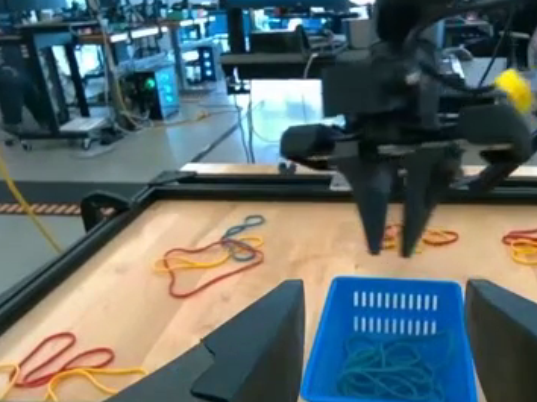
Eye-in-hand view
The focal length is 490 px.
Q1. From the tips of the fingers, how far is it to the blue basket at x=383, y=310? Roughly is fine.
A1. 0.34 m away.

